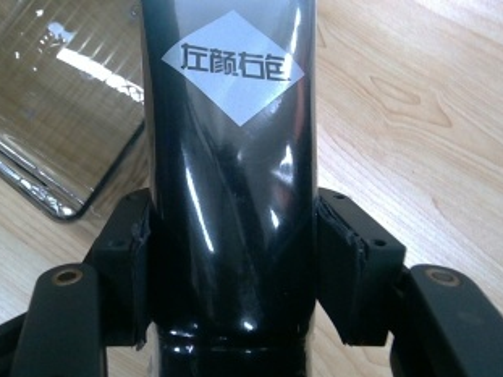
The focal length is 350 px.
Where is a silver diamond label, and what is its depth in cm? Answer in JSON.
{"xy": [227, 57], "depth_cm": 7.4}
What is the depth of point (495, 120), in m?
0.23
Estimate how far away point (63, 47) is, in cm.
24.8
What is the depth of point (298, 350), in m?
0.07
